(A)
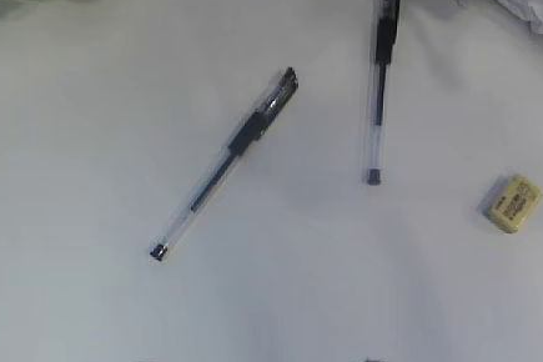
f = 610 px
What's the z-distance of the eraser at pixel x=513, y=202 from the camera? 39.6 cm.
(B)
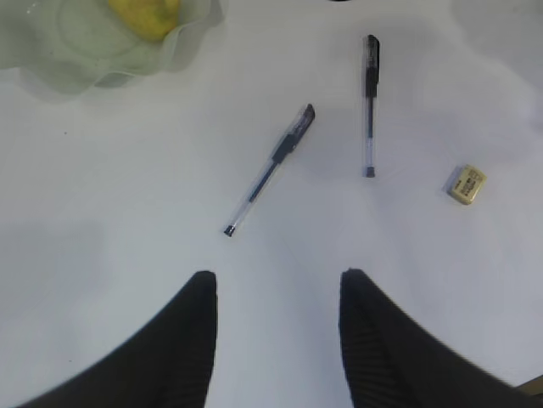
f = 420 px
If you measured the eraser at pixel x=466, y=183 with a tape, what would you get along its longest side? 3.7 cm.
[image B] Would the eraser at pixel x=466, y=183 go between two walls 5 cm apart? Yes.
